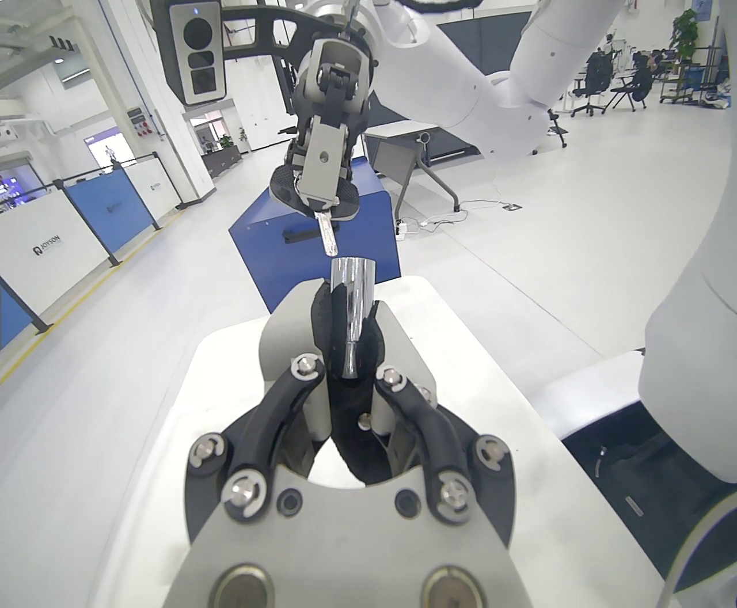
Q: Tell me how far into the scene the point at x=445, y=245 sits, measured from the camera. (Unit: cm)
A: 211.7cm
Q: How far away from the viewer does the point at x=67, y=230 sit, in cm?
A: 304.2cm
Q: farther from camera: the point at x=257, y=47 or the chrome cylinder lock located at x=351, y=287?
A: the point at x=257, y=47
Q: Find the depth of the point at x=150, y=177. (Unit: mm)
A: 4764mm
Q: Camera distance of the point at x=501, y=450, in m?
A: 0.073m
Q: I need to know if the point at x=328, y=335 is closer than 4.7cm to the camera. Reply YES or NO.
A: NO
